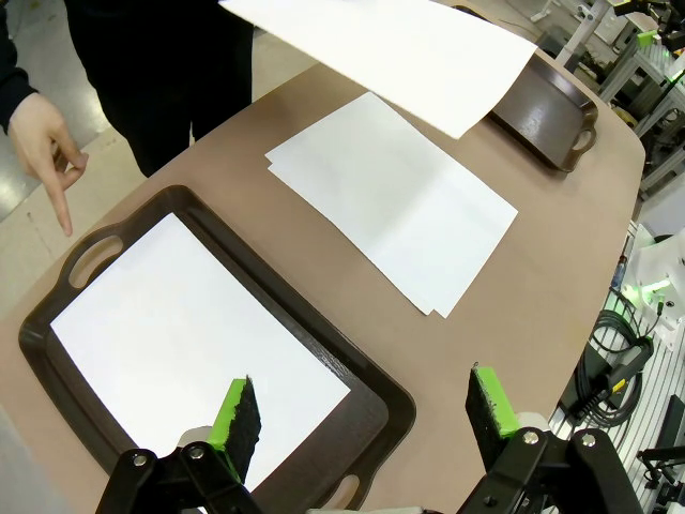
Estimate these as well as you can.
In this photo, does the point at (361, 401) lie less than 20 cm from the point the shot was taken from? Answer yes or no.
no
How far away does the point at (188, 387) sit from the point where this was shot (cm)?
37.8 cm
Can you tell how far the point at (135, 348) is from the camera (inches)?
14.9 in
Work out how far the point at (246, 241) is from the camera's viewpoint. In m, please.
0.448 m
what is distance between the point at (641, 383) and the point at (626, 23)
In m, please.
3.674 m
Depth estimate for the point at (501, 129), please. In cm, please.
59.5 cm
